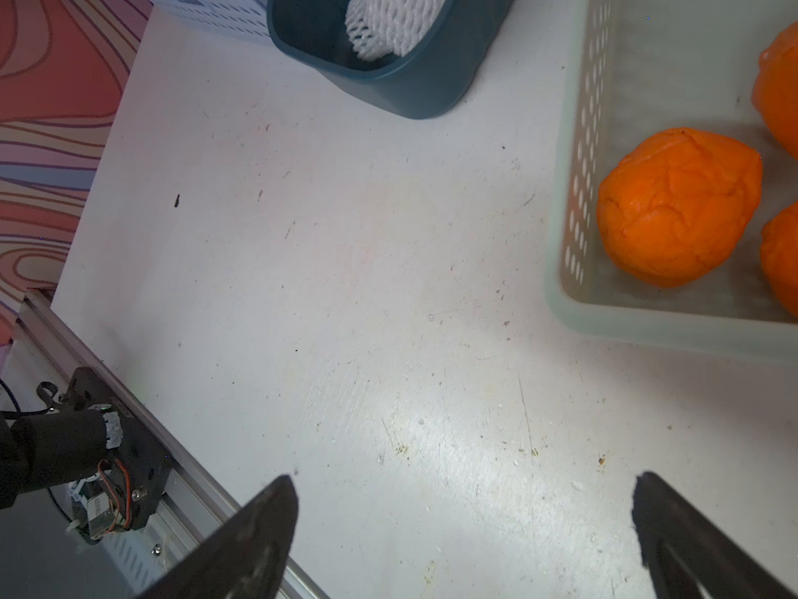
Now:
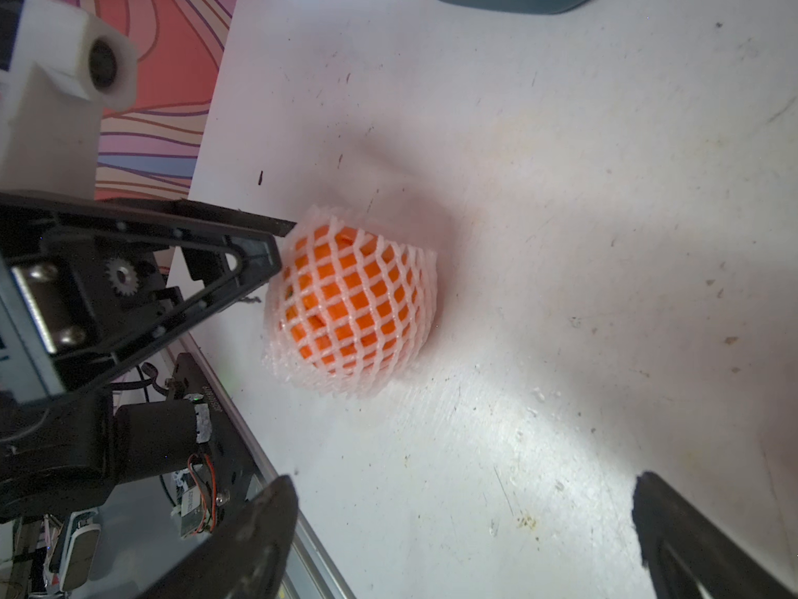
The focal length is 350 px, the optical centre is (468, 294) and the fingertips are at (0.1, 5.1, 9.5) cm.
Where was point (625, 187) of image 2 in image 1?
[457, 234]
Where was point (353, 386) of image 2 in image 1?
[273, 376]
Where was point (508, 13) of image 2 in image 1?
[389, 111]
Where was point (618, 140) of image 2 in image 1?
[455, 205]
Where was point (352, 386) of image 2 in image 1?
[271, 377]
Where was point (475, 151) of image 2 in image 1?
[370, 201]
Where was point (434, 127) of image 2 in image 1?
[340, 180]
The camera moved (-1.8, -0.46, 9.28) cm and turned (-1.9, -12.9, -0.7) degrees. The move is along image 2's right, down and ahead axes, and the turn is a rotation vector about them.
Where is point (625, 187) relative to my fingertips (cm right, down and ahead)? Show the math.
In image 1: (457, 234)
Lens distortion: small
Corrected for the turn = (457, 234) rotated by (1.9, 12.9, 0.7) degrees = (538, 221)
Shift in x = 538 - 625 = -87 px
Pixels from centre = 538 - 468 = 70 px
Depth = (focal length * move right - pixels from centre * move ahead) / shift = (350 * (-1.8) - 70 * 9.28) / (-87) = (-630 - 649.6) / (-87) = -1279.6 / (-87) = 14.7 cm
Right of the camera: about 6.6 cm
Down from the camera: about -4.2 cm
Offset = (right, down, depth) - fingertips = (6.6, -4.2, 14.7) - (0.1, 5.1, 9.5) = (6.5, -9.3, 5.2) cm
Would the fingertips close on that exact spot? no
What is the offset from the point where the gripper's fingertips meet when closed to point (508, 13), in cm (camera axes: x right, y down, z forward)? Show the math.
In image 1: (389, 111)
Lens distortion: small
Corrected for the turn = (389, 111) rotated by (1.9, 12.9, 0.7) degrees = (471, 100)
Shift in y = 100 - 13 = 87 px
Pixels from centre = 100 - 294 = -194 px
Depth = (focal length * move down - pixels from centre * move ahead) / shift = (350 * (-0.46) - (-194) * 9.28) / 87 = (-161 - (-1800.32)) / 87 = 1639.32 / 87 = 18.8 cm
Right of the camera: about 2.2 cm
Down from the camera: about -14.1 cm
Offset = (right, down, depth) - fingertips = (2.2, -14.1, 18.8) - (0.1, 5.1, 9.5) = (2.1, -19.2, 9.3) cm
Would the fingertips close on that exact spot? no
